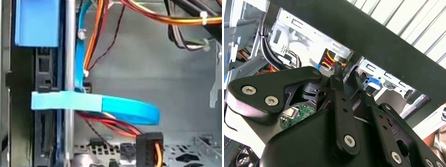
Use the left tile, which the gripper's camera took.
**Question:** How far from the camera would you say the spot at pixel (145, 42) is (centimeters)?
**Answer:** The depth is 34 centimeters.

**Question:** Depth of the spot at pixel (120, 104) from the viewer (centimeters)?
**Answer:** Estimated at 17 centimeters.

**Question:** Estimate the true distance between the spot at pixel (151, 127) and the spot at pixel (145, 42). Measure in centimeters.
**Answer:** Best guess: 8 centimeters.

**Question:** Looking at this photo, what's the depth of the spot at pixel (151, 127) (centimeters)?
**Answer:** It's about 34 centimeters away.

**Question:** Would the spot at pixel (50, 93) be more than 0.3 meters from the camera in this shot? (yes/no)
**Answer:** no

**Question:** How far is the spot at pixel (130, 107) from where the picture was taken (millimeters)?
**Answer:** About 172 millimeters.

